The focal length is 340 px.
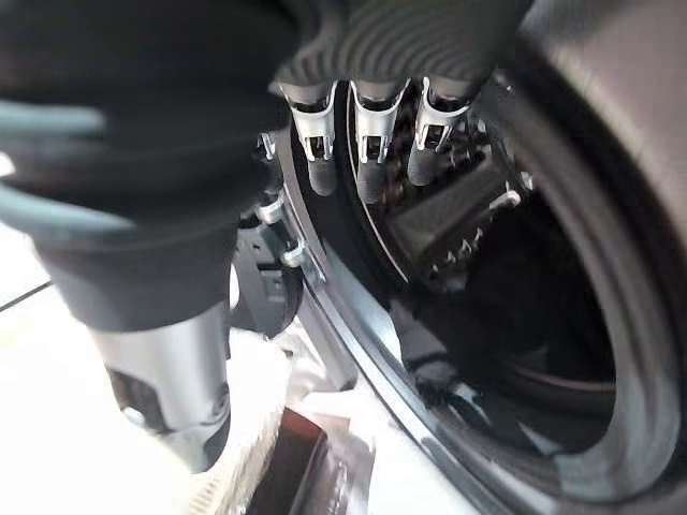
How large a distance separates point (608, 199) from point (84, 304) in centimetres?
13.5

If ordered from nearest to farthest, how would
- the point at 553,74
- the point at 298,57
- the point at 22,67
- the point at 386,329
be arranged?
the point at 22,67 → the point at 298,57 → the point at 553,74 → the point at 386,329

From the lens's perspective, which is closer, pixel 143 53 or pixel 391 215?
pixel 143 53

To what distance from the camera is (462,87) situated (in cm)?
9.1

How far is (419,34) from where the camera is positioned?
0.065 m

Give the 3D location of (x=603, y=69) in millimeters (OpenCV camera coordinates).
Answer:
(71, -52, 86)

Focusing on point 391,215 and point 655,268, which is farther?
point 391,215

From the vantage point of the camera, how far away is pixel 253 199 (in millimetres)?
68

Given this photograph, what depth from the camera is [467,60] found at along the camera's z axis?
73 millimetres

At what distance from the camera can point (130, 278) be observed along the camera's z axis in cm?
6.2

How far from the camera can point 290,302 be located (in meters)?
0.389

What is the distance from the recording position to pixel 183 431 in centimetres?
9.7

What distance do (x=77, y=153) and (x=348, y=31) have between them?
0.162 feet

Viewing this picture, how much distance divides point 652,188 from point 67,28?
0.125 metres

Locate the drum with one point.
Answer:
(515, 299)

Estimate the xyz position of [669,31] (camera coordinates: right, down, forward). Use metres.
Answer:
(0.076, -0.054, 0.072)

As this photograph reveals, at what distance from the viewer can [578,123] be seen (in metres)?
0.097

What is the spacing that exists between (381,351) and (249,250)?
0.185 meters
